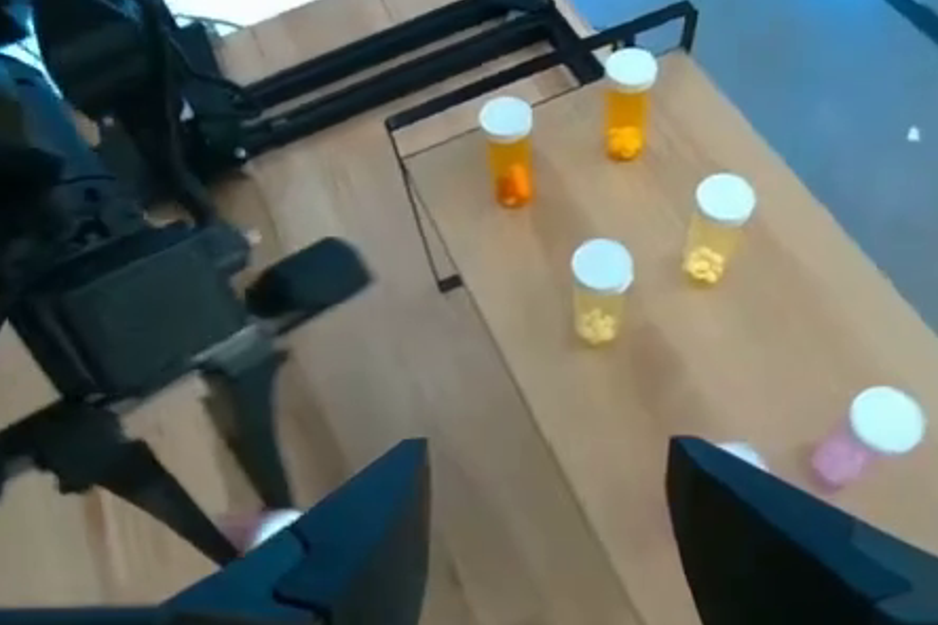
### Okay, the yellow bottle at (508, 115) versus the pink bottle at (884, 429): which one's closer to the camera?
The pink bottle

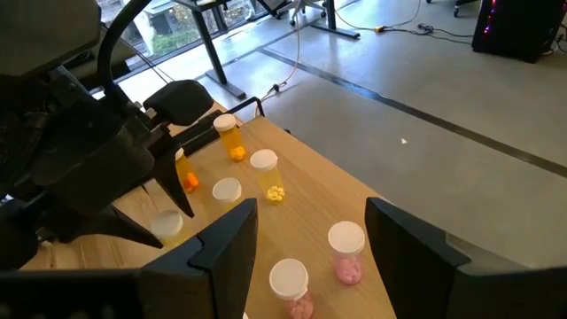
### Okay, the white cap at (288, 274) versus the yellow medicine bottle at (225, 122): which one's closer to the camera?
The white cap

